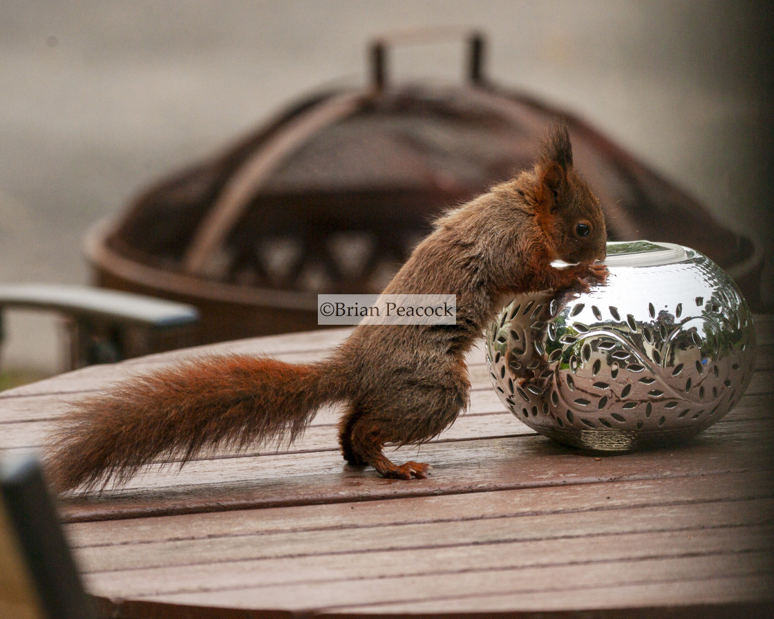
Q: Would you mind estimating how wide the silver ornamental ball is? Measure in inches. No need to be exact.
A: 6
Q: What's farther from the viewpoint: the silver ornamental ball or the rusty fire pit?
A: rusty fire pit
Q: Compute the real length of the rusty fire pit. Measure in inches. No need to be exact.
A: 32
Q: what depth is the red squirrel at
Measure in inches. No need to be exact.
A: 34
